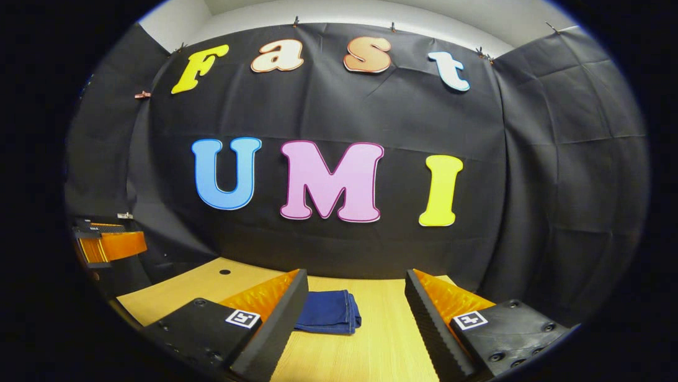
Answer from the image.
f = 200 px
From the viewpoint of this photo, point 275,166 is 70 centimeters away.
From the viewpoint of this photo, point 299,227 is 73 centimeters away.
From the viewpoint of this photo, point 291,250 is 75 centimeters away.
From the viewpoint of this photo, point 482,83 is 65 centimeters away.
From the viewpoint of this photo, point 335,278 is 77 centimeters away.
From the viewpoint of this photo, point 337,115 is 68 centimeters away.
